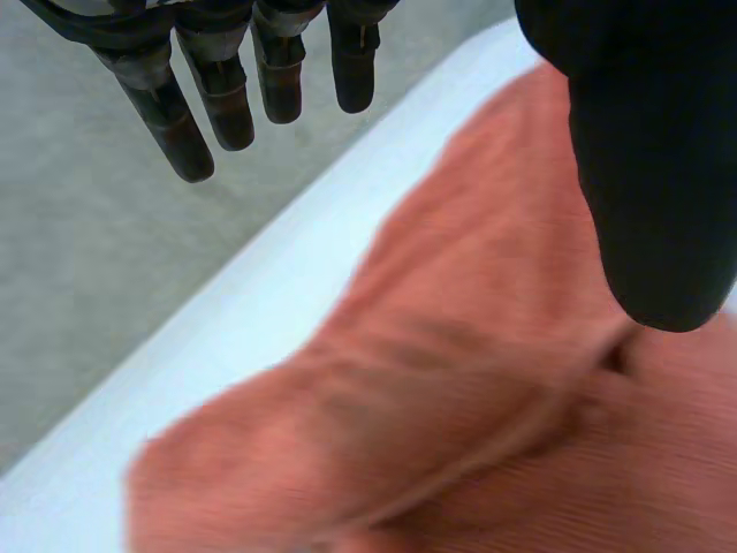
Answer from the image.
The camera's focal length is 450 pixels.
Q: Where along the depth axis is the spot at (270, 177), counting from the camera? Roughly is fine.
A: 75 cm
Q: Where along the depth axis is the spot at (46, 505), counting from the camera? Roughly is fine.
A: 43 cm
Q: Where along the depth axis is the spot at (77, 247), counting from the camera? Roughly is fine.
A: 61 cm
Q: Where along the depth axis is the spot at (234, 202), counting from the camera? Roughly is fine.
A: 72 cm
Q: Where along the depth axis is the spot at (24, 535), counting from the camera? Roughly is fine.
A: 41 cm
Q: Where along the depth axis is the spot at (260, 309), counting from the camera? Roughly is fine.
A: 49 cm
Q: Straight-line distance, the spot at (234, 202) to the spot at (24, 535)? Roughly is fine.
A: 48 cm
